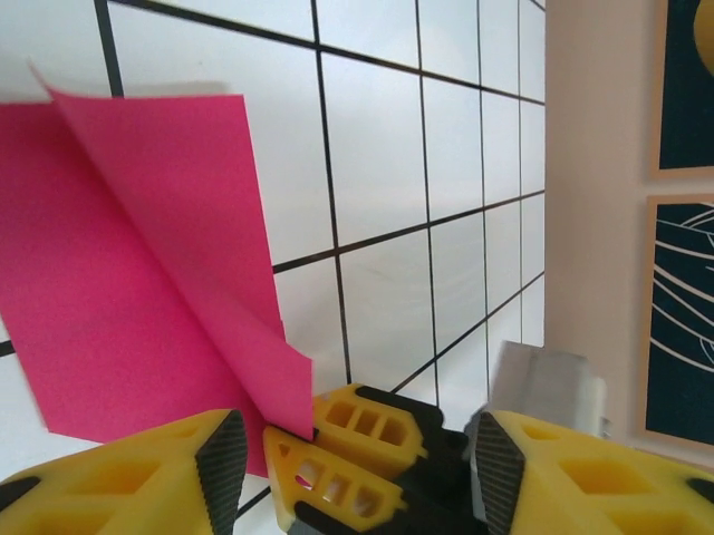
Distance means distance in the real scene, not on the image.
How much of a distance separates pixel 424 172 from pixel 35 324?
0.236 m

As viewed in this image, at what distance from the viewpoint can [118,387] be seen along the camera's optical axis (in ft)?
0.478

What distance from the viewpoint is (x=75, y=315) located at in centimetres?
13.4

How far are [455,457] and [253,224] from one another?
4.84 inches

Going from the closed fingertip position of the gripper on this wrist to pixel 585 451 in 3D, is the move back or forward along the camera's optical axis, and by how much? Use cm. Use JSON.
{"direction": "back", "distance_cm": 2.3}

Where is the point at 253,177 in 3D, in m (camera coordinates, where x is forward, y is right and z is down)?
(0.185, -0.042, -0.039)

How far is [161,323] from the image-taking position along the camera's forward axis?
0.156 metres

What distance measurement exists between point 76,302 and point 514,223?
407 mm

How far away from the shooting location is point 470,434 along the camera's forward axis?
180 millimetres

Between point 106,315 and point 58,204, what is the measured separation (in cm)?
3.7

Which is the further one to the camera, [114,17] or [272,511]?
[272,511]

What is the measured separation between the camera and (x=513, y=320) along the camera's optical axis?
467 millimetres

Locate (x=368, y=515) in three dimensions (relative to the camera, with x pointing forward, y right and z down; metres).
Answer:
(0.153, 0.005, 0.086)

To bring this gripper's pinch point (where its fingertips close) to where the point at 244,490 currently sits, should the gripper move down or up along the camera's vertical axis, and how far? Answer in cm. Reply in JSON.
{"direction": "down", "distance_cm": 6.3}

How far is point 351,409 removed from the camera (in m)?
0.186

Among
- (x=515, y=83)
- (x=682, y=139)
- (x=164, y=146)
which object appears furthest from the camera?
(x=682, y=139)

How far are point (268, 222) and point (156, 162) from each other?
0.179 ft

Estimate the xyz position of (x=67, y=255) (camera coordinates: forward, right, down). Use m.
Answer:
(0.131, -0.086, -0.004)

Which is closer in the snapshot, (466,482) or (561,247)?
(466,482)

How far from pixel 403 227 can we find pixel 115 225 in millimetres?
178

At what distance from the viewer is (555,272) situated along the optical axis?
622 mm

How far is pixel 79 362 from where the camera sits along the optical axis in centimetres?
13.6

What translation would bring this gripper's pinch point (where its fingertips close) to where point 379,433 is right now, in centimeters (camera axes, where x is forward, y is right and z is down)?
(8.0, 0.8, 3.0)

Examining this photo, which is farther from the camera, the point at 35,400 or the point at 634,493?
the point at 35,400

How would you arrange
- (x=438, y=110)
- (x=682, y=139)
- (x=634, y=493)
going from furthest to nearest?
1. (x=682, y=139)
2. (x=438, y=110)
3. (x=634, y=493)

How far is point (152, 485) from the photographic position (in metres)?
0.062

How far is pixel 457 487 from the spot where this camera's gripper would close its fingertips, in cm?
8.9
